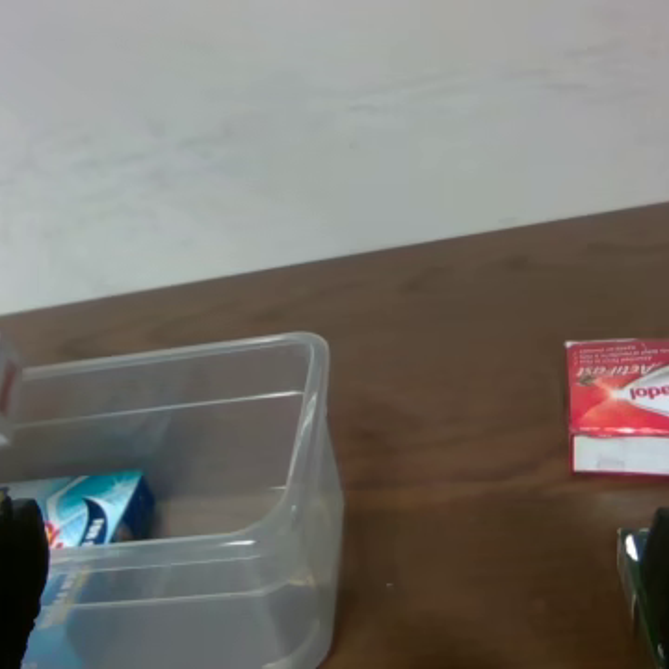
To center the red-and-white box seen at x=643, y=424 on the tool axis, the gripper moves 0.15 m to the right and 0.09 m down.
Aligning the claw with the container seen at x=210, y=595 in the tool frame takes 0.05 m to the left and 0.09 m down.
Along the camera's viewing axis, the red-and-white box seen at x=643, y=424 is 0.29 m out.
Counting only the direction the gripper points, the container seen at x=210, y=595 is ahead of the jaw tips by 0.08 m.
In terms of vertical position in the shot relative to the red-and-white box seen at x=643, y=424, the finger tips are further down.
